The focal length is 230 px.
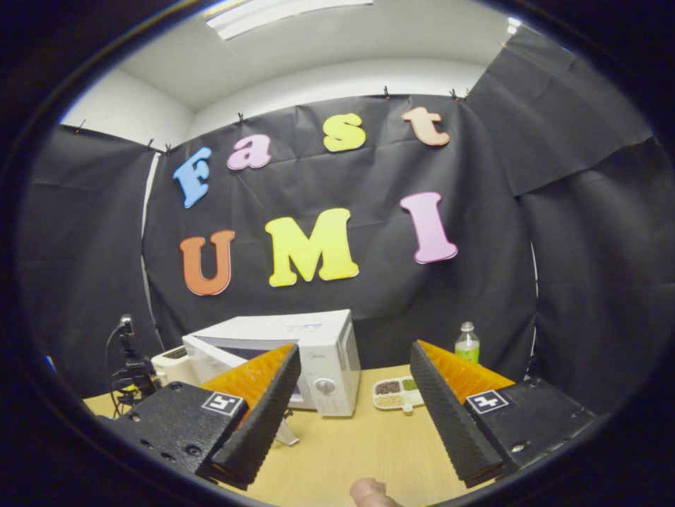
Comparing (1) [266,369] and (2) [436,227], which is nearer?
(1) [266,369]

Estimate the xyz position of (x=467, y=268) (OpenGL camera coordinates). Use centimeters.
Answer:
(45.1, -5.8, -69.1)

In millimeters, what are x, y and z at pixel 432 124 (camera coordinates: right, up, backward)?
(407, 642, -770)

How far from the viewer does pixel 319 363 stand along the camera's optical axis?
387mm

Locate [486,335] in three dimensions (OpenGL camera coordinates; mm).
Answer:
(550, -342, -647)

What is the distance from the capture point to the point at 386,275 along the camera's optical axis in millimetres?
728

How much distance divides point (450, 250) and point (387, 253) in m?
0.22

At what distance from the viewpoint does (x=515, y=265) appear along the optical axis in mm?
649

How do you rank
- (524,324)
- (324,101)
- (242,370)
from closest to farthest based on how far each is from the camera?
(242,370), (524,324), (324,101)

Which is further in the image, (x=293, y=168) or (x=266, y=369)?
(x=293, y=168)

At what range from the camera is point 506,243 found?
2.177 feet

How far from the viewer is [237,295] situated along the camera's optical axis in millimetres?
788

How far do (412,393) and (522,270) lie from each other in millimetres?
649

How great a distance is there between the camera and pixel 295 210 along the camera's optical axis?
80.6 centimetres

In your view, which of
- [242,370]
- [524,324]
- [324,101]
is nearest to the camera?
[242,370]

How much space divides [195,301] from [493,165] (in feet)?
4.58

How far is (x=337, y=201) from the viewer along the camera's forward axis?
79.4 centimetres

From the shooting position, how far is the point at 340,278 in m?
0.76

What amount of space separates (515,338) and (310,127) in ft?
4.36

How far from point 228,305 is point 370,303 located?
541 mm

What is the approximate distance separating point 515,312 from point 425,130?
2.991ft

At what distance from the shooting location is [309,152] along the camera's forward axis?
32.75 inches

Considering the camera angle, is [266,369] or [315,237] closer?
[266,369]
